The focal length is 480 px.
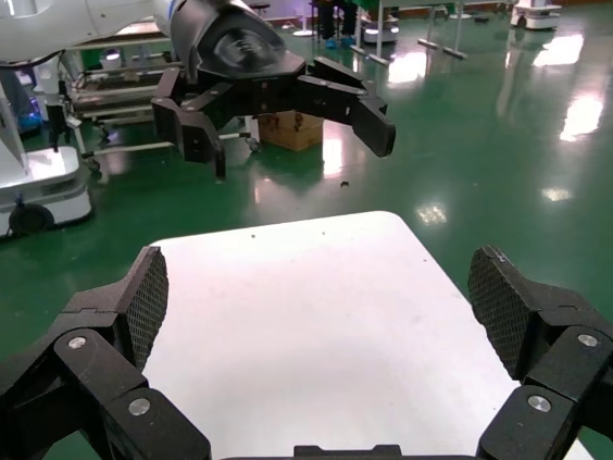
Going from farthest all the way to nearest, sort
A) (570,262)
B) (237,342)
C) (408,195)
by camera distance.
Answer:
(408,195) > (570,262) > (237,342)

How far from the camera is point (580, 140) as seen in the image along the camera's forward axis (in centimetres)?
315.8

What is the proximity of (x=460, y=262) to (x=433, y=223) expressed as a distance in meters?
0.329

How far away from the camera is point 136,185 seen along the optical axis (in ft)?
9.207

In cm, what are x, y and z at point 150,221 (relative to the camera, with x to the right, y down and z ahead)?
(-82.3, -4.6, 246.4)

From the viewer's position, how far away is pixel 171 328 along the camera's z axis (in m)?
0.787

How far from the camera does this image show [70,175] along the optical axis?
91.18 inches

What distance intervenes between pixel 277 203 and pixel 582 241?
1474mm

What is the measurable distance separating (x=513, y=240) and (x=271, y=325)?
175.4 centimetres

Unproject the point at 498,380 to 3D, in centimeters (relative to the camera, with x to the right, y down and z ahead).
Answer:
(27.9, 21.9, 70.0)

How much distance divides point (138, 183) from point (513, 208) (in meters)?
2.122

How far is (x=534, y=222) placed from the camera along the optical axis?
2.351 m

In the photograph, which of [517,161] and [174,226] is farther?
[517,161]

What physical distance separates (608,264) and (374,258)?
5.216ft

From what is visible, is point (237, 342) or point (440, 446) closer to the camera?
point (440, 446)

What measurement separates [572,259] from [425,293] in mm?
1541

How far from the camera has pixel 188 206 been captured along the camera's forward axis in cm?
259.0

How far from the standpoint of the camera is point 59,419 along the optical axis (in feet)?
0.310

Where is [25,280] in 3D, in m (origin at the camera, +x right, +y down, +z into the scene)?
(-1.254, 0.223, 2.049)

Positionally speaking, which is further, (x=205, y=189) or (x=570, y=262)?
(x=205, y=189)

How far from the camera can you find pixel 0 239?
7.643ft

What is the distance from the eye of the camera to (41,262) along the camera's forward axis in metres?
2.163

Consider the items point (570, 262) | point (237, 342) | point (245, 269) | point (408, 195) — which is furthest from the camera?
point (408, 195)
